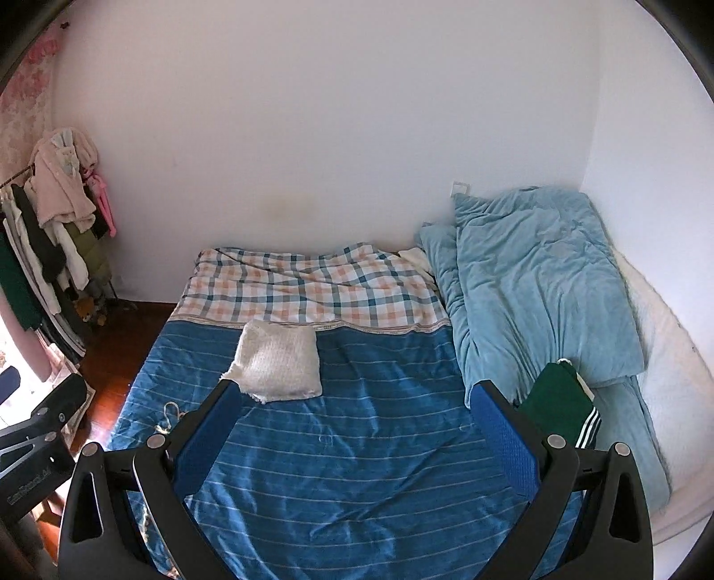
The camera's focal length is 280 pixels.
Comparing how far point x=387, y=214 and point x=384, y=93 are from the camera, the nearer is point x=384, y=93.
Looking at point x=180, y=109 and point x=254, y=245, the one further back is point x=254, y=245.
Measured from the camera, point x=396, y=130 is 108cm away.
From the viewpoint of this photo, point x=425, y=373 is 105cm away.
